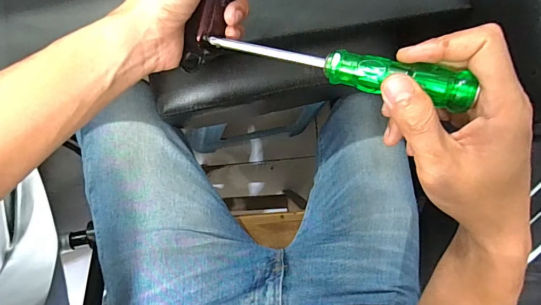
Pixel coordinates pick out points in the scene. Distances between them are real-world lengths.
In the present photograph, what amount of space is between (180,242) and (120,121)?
0.188m

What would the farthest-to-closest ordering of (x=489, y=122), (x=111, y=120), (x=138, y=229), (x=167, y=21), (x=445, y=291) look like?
(x=111, y=120)
(x=138, y=229)
(x=445, y=291)
(x=167, y=21)
(x=489, y=122)

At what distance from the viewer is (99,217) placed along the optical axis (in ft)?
1.648

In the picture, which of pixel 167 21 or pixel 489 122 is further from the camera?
pixel 167 21

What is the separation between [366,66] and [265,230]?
43.0 cm

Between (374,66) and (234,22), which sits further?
(234,22)

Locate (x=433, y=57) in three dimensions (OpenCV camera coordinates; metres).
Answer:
(0.098, -0.057, 0.227)

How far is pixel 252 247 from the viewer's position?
0.525 meters

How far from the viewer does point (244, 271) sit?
1.606ft

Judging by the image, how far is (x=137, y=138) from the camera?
1.694 feet

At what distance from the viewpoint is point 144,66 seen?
29.5 centimetres

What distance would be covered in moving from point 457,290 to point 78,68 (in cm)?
33.0

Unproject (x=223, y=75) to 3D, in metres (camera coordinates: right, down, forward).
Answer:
(-0.062, -0.100, 0.499)

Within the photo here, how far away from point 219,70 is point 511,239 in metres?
0.372

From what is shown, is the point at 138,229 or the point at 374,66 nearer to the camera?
the point at 374,66

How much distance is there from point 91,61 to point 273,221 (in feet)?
1.399

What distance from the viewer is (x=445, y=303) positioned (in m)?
0.314

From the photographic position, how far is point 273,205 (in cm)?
96.9

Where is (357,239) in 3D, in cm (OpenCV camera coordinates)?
(11.9, 11.9, 52.1)

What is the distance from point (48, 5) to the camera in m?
0.462

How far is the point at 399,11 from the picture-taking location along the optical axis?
450 mm

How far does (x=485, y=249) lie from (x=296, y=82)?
313mm

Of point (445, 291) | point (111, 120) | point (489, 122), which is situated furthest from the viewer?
point (111, 120)
